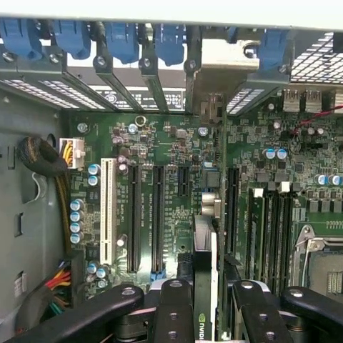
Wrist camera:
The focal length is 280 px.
**In three-dimensional space, how far apart are the surface at column 265, row 81 and the empty silver processor socket @ column 336, row 268 (centimeters)? Digits only.**
19.4

**In three-dimensional space, how far apart are the green motherboard @ column 179, row 139 and the surface at column 47, row 176 (centimeters)? Digits only.**
10.4

**In three-dimensional space, how far apart are the surface at column 155, row 173 and the surface at column 306, row 64 (centimeters)? Digits only.**
13.6

